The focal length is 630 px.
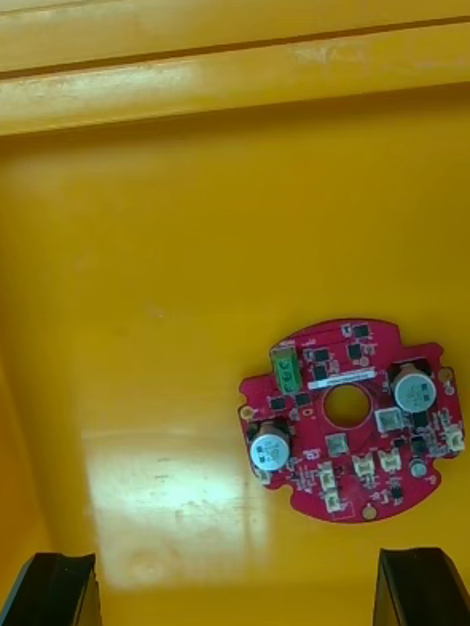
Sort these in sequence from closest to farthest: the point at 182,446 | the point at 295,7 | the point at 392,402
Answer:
1. the point at 295,7
2. the point at 392,402
3. the point at 182,446

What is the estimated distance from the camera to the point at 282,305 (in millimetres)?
258

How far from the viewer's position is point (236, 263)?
253 mm

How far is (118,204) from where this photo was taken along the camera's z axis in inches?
9.73

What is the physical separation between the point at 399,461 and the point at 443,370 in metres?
0.04

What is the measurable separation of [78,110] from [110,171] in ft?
0.23

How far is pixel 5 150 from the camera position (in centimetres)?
24.2

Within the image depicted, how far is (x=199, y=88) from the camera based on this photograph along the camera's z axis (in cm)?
17.0

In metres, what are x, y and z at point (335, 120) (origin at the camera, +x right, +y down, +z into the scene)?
(0.037, -0.072, 0.229)

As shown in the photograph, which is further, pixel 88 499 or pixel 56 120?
pixel 88 499

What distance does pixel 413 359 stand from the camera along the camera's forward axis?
0.26m

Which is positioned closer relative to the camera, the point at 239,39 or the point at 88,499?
the point at 239,39

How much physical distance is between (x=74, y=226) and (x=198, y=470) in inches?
4.85

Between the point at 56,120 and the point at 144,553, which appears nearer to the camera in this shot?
the point at 56,120

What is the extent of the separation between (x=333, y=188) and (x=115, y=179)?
0.279 ft

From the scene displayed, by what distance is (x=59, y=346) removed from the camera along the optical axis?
272mm

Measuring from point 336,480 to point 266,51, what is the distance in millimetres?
182

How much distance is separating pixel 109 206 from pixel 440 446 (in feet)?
0.56

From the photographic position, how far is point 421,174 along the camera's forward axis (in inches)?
9.25

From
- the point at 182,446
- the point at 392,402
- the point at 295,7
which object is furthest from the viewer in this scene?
the point at 182,446

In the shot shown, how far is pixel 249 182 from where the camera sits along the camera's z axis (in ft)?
0.79

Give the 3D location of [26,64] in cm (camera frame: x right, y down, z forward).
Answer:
(-5.8, -6.9, 16.9)

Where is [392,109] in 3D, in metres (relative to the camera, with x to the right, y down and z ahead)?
(0.058, -0.076, 0.227)
